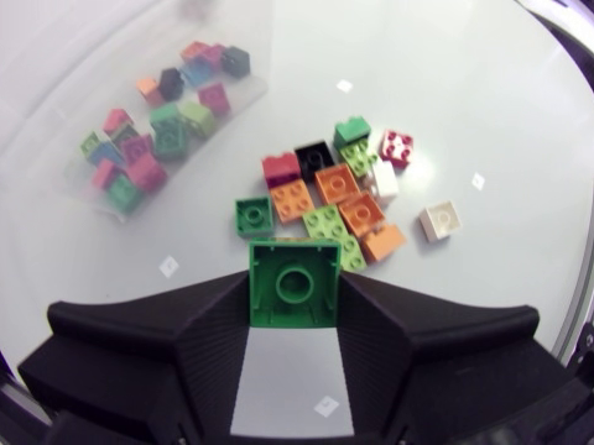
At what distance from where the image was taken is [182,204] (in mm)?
268

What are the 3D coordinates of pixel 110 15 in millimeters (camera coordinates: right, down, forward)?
(-365, -395, 341)

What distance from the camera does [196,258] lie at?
25.3cm

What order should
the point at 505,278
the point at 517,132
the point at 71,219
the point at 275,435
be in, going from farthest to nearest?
the point at 517,132 → the point at 71,219 → the point at 505,278 → the point at 275,435

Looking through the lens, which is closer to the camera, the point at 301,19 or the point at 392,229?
the point at 392,229

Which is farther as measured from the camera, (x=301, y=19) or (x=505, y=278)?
(x=301, y=19)

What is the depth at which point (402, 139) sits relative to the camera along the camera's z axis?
26.0 cm

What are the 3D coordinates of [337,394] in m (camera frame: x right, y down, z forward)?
(0.036, 0.156, 0.217)

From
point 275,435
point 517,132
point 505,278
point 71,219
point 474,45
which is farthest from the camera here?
point 474,45

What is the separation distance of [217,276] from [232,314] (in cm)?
18.2

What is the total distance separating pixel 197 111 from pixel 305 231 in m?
0.150

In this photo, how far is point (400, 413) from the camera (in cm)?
4.3

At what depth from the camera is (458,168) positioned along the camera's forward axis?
27.4 centimetres

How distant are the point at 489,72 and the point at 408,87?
0.582ft

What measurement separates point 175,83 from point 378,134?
21.1 centimetres

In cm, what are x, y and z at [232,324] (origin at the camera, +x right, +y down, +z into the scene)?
(-1.9, 3.0, 7.6)

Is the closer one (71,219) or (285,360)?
(285,360)

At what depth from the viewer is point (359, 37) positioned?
33.5cm

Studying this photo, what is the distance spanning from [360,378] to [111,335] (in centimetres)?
6.3

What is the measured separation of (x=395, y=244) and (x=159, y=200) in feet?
0.771

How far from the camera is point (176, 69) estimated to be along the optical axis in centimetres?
17.0

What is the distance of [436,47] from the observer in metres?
0.332

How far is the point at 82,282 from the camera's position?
24.5 centimetres
